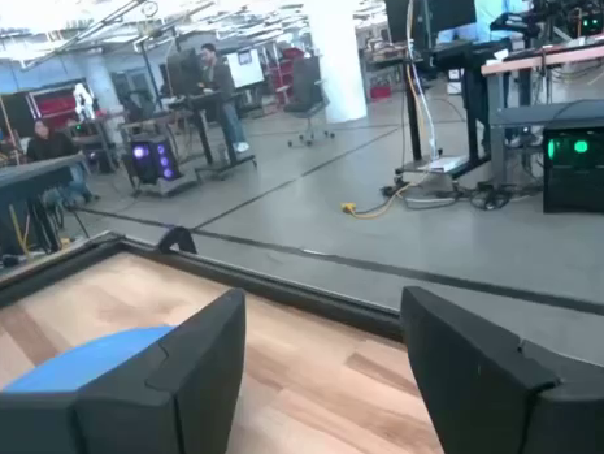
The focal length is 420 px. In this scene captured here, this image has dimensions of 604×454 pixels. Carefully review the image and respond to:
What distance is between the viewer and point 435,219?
2.624 metres

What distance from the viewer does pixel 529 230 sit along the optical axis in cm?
226.4

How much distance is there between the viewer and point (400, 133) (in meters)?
4.592

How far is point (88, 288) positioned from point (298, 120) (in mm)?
5303

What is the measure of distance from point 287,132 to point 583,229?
3879 millimetres

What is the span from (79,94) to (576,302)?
4744 millimetres

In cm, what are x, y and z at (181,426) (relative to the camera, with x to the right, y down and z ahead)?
(-1.8, 2.9, 6.0)

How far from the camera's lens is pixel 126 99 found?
4.545m

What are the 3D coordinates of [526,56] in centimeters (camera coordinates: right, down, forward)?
(118.7, -90.0, 227.6)

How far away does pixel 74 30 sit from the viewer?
4558mm

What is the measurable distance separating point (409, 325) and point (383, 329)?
308 mm

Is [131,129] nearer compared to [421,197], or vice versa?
[421,197]

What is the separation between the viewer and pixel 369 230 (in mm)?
2663

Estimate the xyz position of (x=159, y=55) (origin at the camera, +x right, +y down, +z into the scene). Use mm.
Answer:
(-1669, -1998, 4857)

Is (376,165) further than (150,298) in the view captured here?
Yes

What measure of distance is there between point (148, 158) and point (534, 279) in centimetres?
375.4

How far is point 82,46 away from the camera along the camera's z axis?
15.145 feet

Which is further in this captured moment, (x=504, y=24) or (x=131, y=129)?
(x=131, y=129)

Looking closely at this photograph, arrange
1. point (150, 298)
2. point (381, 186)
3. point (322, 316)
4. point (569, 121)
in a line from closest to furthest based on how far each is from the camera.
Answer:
point (322, 316) < point (150, 298) < point (569, 121) < point (381, 186)

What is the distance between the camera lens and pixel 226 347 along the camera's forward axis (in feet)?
0.276

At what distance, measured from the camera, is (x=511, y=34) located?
276.3 centimetres

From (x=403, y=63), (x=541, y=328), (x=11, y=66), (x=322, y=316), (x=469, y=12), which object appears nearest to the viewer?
(x=322, y=316)

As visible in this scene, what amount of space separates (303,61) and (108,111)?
2.316 metres
